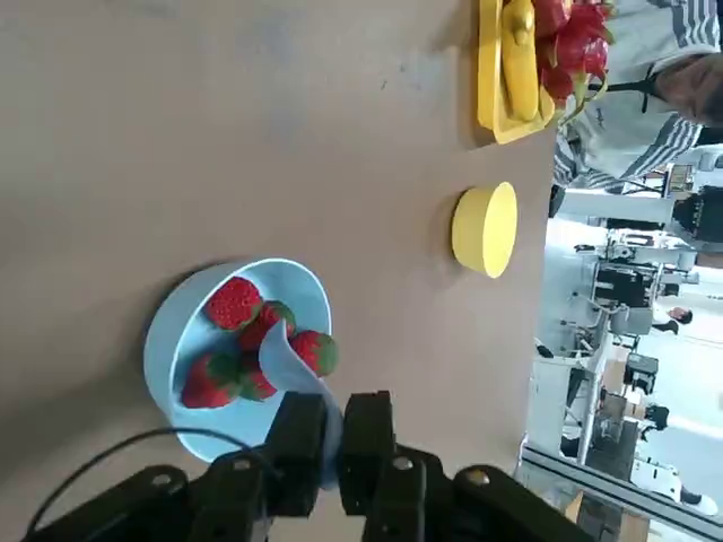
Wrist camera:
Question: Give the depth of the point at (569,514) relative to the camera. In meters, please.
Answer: The point at (569,514) sits about 2.560 meters away.

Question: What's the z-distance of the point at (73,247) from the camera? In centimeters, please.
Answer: Somewhere near 20.5 centimeters.

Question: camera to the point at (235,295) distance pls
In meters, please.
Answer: Its depth is about 0.251 meters.

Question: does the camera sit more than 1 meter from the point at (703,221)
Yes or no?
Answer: yes

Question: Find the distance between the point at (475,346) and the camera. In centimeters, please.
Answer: It's 67.0 centimeters away.

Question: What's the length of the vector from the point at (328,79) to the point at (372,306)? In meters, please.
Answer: I'd say 0.204 meters.

